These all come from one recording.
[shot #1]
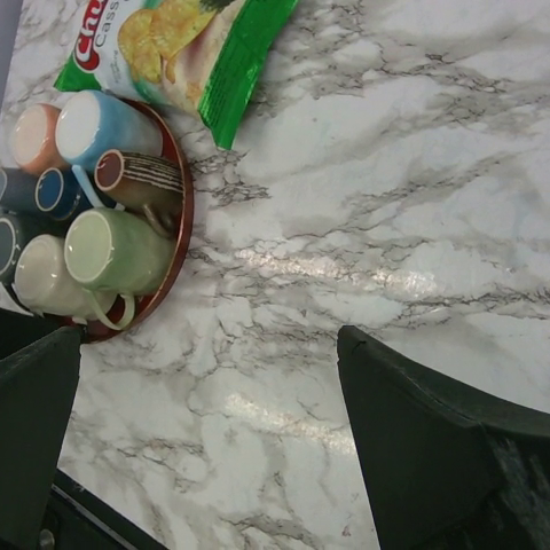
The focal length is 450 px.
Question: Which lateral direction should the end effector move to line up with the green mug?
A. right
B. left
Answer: B. left

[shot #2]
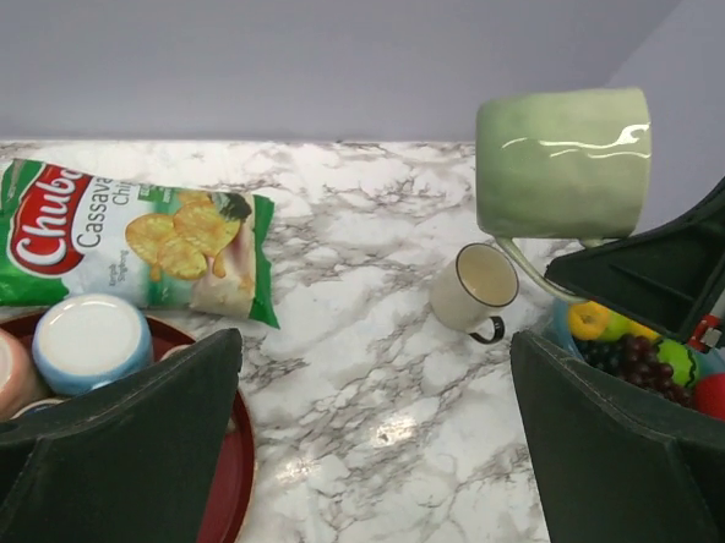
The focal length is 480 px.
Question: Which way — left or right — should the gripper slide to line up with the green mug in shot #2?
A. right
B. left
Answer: A. right

